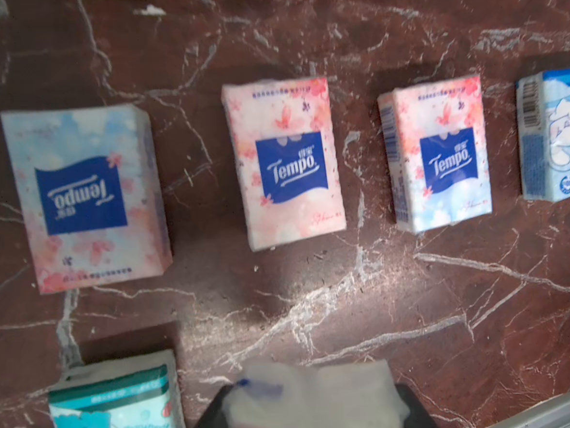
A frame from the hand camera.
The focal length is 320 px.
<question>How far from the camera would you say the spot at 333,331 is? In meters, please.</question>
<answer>Looks like 0.206 meters.</answer>
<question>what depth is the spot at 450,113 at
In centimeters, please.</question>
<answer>Maybe 16.8 centimeters.</answer>
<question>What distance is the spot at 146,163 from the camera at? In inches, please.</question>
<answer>It's 6.3 inches away.</answer>
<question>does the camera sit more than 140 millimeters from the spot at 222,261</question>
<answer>yes</answer>
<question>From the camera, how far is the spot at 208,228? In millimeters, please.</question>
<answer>That's 187 millimeters.</answer>
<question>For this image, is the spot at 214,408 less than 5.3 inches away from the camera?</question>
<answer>yes</answer>
